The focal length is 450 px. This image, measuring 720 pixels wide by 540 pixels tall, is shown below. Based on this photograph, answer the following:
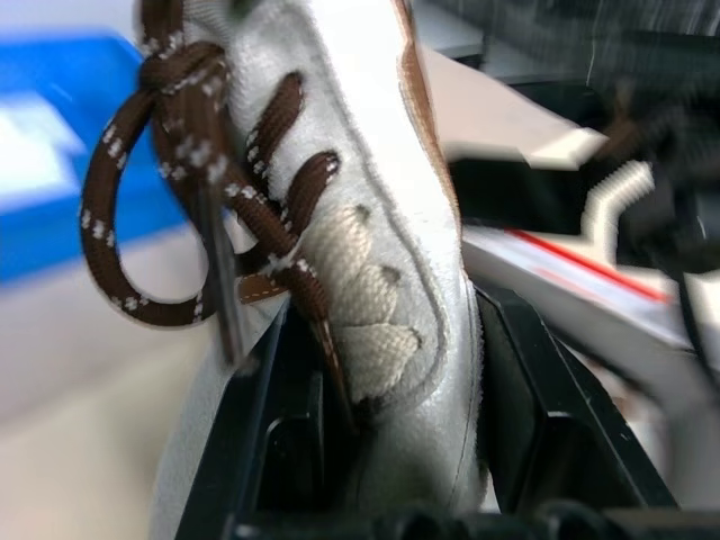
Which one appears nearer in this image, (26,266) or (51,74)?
(26,266)

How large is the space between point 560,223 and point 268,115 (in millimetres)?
130

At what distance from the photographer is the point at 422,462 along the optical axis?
0.224 ft

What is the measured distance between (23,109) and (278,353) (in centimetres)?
40.2

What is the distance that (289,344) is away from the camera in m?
0.068

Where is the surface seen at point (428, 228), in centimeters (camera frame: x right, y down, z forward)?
(1.1, -0.7, 6.8)

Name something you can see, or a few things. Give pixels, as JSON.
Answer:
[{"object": "dark laces", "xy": [192, 147]}]

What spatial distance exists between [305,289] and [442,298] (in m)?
0.021

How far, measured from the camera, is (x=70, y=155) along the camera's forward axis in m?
0.329

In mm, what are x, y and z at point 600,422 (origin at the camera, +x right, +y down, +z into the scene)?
(33, 21, 61)

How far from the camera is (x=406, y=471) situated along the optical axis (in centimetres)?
6.9

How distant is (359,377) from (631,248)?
10.9 centimetres

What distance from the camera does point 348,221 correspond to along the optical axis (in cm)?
6.4

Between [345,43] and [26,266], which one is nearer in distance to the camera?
[345,43]

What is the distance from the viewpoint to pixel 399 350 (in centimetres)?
6.7

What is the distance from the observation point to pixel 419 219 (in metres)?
0.067

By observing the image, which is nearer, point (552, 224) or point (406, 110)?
point (406, 110)

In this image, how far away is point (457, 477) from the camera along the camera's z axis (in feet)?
0.229
